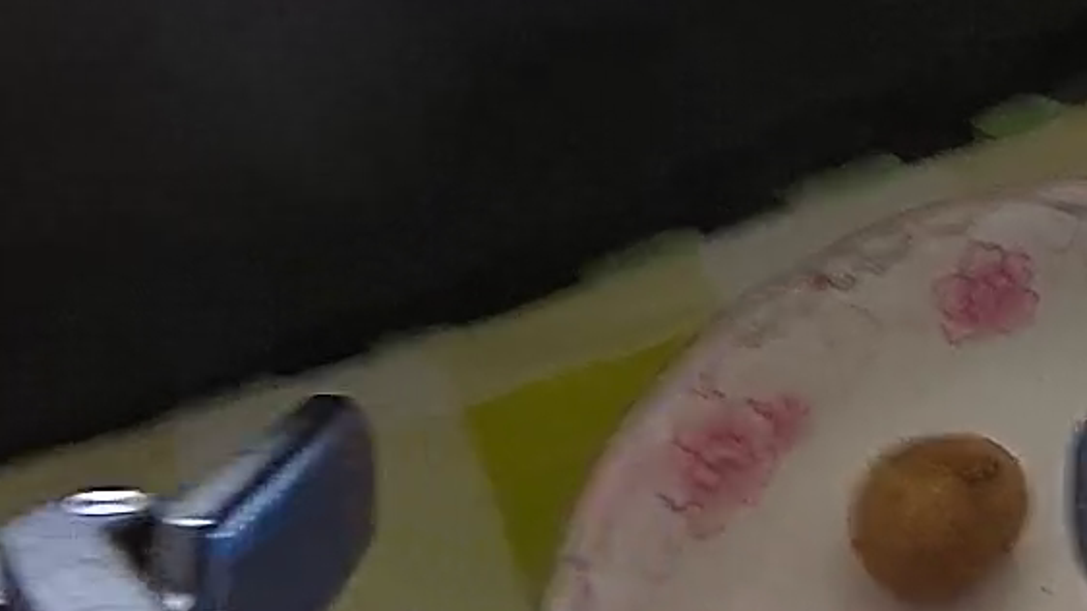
To move the brown longan toward the frame edge it is already nearest, should the wrist yaw right or left?

left

If someone blew on the brown longan from the side facing away from the middle of the photo, which way would it drift in the image, right or left?

left

